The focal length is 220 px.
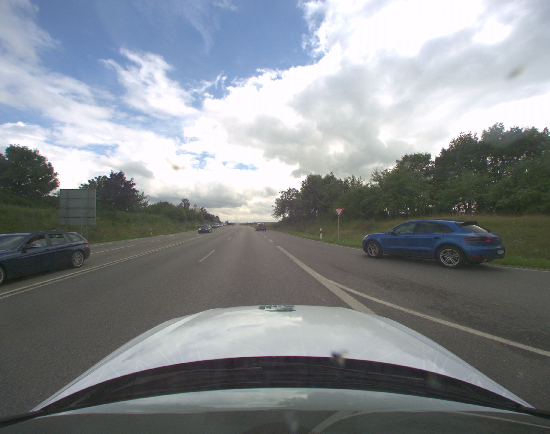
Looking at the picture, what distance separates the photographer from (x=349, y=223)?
27980 mm

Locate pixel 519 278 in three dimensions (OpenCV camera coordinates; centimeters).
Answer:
(616, 154, 564)

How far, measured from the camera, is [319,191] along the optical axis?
41.1 metres

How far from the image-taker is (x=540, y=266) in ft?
23.9

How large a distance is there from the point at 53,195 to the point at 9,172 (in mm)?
6860

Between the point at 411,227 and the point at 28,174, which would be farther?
the point at 28,174

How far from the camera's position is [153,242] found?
2101cm

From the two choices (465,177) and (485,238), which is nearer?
(485,238)

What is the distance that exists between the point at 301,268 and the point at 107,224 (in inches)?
1357

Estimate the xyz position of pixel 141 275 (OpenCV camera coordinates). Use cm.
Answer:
(-423, 183, 707)

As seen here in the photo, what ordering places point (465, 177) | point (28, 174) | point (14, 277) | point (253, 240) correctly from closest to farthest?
point (14, 277)
point (253, 240)
point (465, 177)
point (28, 174)

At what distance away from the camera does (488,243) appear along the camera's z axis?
20.9 ft

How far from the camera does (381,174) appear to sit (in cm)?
2598

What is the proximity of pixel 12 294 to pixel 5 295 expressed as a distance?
4.4 inches

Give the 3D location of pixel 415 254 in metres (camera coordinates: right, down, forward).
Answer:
(5.08, 1.33, 8.11)

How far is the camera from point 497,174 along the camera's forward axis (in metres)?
28.5

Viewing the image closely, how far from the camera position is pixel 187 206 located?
74.6m

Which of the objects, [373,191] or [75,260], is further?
[373,191]

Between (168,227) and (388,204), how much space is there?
1730 inches

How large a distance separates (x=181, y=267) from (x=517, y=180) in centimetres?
2707

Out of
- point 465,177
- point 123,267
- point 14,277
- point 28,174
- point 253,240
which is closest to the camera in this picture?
point 14,277

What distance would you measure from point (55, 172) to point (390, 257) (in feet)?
144

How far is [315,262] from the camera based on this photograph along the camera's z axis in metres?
8.37
